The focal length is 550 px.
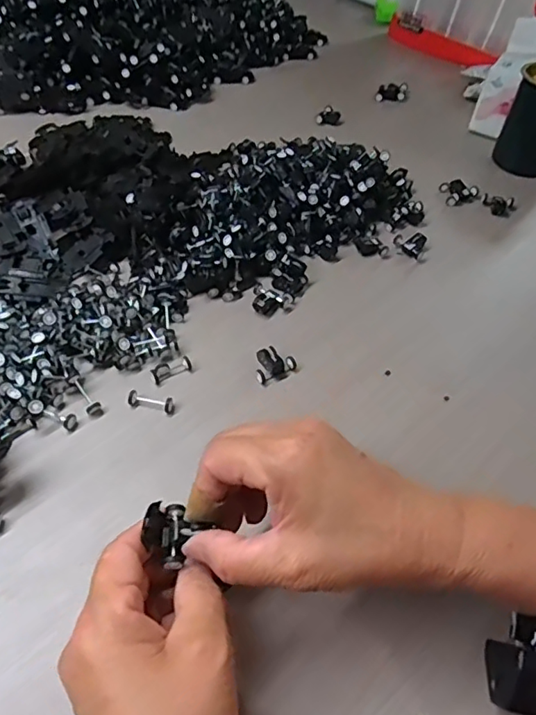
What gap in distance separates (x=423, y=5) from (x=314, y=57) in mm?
205

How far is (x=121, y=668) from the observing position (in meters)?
0.21

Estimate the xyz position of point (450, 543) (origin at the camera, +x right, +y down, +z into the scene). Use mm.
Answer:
(82, 83, 244)

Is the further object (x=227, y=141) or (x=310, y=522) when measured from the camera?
(x=227, y=141)

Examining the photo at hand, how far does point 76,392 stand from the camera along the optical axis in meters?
0.39

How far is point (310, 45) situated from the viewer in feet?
2.74

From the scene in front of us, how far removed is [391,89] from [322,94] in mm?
94

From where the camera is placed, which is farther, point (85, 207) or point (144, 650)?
point (85, 207)

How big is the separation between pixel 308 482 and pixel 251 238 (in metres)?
0.28

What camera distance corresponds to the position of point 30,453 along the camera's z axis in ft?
1.18

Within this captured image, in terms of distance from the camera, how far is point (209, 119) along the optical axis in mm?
673

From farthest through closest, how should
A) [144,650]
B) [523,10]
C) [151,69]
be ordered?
[523,10] → [151,69] → [144,650]

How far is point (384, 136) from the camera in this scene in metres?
0.68

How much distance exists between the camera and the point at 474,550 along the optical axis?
0.802 ft

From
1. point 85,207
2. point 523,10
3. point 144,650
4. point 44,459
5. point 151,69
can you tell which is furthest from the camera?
point 523,10

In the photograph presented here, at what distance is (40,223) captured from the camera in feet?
1.60

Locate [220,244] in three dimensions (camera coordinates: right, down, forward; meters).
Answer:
(-0.041, -0.097, 0.469)

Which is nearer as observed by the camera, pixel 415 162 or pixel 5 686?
pixel 5 686

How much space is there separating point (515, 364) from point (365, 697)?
1.410ft

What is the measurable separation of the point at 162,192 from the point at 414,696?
43.4 cm

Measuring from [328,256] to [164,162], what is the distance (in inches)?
7.77

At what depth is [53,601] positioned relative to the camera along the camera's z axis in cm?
30.3

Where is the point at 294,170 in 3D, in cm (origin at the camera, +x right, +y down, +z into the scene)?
(2.6, -17.9, 52.4)
